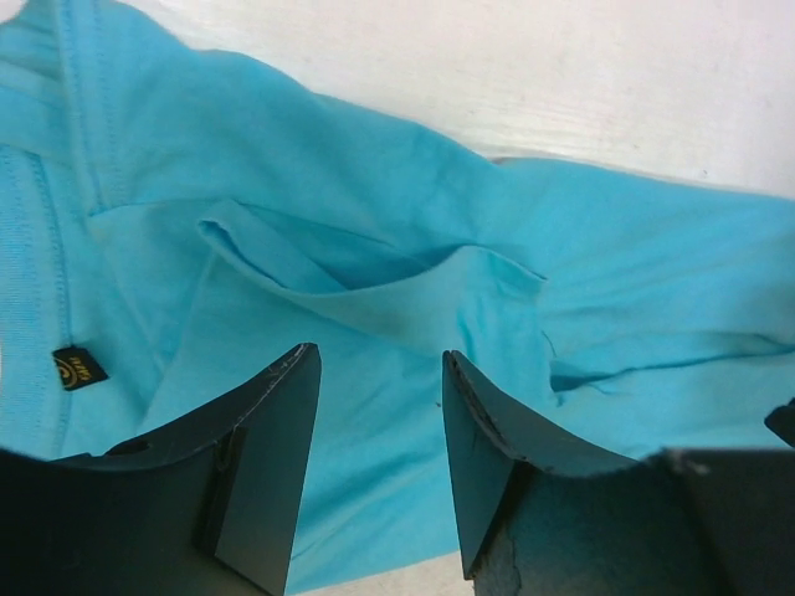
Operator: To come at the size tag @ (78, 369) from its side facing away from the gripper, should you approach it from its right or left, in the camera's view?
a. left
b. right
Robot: a
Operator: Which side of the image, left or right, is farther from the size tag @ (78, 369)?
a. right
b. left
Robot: a
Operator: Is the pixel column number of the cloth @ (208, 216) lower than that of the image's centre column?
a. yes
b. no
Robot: a
